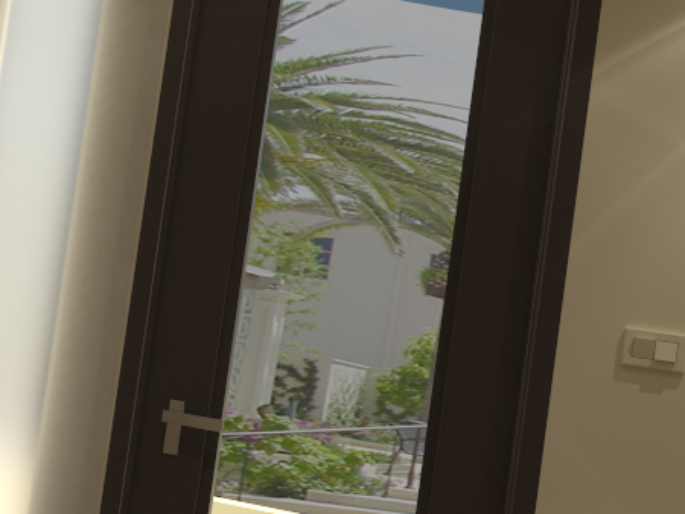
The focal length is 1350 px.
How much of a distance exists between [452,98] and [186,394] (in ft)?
3.10

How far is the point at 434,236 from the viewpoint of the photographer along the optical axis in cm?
317

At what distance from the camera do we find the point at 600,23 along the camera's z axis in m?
3.07

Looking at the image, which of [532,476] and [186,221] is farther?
[186,221]

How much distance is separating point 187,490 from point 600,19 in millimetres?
1442

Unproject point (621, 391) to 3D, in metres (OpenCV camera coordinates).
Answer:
(0.59, 0.29, 3.00)

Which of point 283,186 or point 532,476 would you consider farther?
point 283,186

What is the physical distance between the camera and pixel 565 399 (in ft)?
9.92

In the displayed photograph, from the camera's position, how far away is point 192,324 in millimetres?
3251

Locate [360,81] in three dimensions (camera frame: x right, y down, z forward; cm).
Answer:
(4, -42, 324)

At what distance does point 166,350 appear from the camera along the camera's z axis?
3259mm

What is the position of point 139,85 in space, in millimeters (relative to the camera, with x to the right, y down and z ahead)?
(-499, -422, 3284)

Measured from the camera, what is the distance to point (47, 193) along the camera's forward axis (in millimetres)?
3316

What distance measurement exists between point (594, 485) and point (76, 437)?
47.6 inches

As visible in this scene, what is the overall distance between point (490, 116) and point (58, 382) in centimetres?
122

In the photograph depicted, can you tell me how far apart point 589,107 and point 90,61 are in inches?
47.5

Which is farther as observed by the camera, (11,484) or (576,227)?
(11,484)

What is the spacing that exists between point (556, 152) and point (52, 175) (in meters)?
1.22

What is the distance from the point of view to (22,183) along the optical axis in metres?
3.34

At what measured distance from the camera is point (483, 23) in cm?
317

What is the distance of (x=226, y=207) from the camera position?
3254 millimetres
